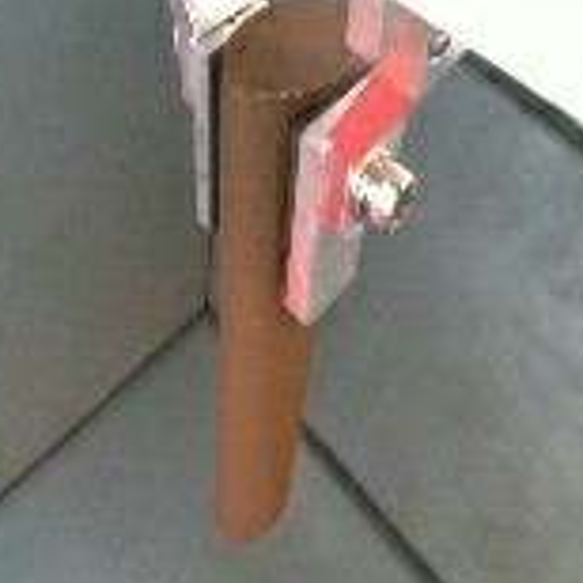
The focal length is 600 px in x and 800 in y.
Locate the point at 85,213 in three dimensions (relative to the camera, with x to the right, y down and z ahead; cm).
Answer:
(-13.9, -3.9, 39.2)

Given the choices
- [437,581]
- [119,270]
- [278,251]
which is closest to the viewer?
[278,251]

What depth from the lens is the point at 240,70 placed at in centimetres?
13.1

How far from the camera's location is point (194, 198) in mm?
445

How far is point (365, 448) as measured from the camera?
15.48 inches

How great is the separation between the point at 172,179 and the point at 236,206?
29.7 cm

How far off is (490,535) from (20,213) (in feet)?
1.07

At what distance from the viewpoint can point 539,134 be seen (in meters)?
0.36

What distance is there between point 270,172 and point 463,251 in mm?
261

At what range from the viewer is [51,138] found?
0.38m

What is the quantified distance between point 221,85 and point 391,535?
308mm

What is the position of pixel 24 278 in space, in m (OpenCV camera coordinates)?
(-0.172, -0.007, 0.369)

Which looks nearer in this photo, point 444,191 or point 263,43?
point 263,43

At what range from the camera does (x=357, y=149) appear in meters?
0.12

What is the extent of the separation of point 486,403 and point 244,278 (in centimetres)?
24.9

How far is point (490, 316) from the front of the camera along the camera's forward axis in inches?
14.48

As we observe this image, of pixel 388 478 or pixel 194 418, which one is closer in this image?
pixel 388 478

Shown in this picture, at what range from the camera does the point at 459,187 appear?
378 mm

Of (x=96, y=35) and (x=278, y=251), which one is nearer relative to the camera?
(x=278, y=251)

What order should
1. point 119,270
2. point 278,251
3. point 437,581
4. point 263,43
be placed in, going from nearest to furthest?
point 263,43 < point 278,251 < point 437,581 < point 119,270

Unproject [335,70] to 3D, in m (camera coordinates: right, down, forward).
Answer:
(0.009, -0.034, 0.127)

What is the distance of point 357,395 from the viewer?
39.8 cm

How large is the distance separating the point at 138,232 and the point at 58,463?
0.13 meters
